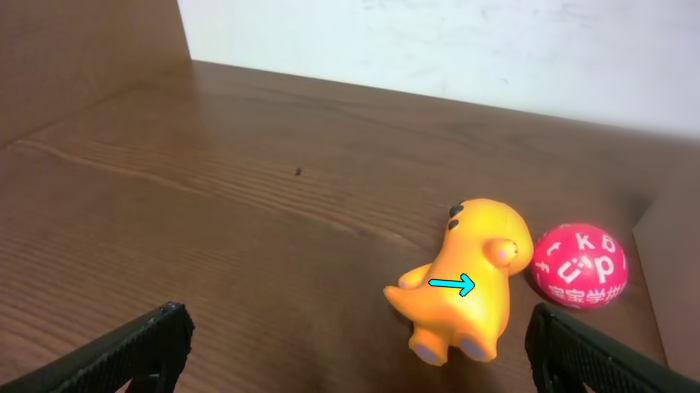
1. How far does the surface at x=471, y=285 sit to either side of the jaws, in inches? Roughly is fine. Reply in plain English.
Seen from the wrist camera, the surface at x=471, y=285 is offset from the fingertips by 3 inches to the right.
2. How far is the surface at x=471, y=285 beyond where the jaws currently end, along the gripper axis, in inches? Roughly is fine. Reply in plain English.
The remaining forward travel before the fingers are even with the surface at x=471, y=285 is 4 inches.
